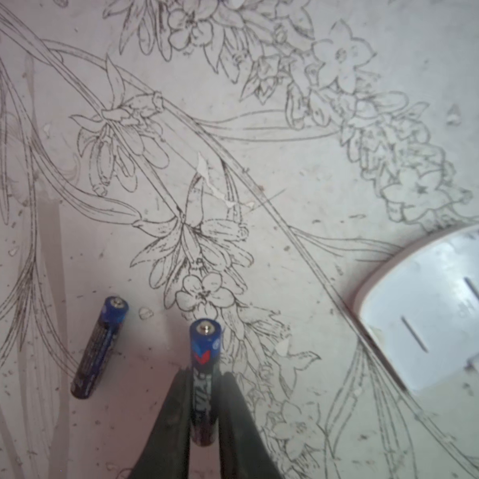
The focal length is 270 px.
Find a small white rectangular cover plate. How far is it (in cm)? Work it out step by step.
Pixel: (443, 305)
Opposite edges: (407, 248), (477, 355)
Apparent size = sqrt((477 - 407)^2 + (355 - 248)^2) = 128 px
True size ≈ 4.4 cm
Depth = focal length * true size / apparent size = 270 * 4.4 / 128 = 9.3 cm
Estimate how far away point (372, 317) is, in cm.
9.7
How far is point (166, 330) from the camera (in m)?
0.114
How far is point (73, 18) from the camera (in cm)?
11.3
